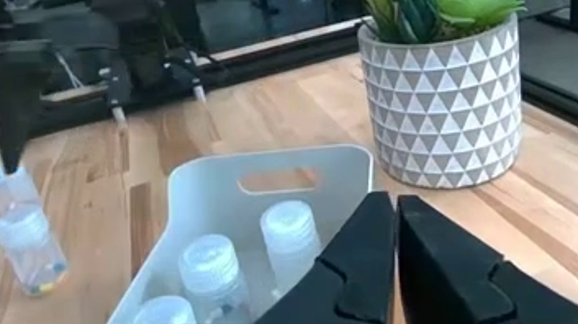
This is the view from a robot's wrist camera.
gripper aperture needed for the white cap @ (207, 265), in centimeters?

Approx. 3.1 centimeters

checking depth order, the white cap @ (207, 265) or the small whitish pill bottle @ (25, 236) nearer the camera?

The white cap

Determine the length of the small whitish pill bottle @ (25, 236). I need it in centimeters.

Approx. 6.8 centimeters

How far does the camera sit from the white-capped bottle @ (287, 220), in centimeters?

Approx. 32.2 centimeters

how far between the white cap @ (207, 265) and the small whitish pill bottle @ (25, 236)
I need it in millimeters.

Approx. 170 millimeters

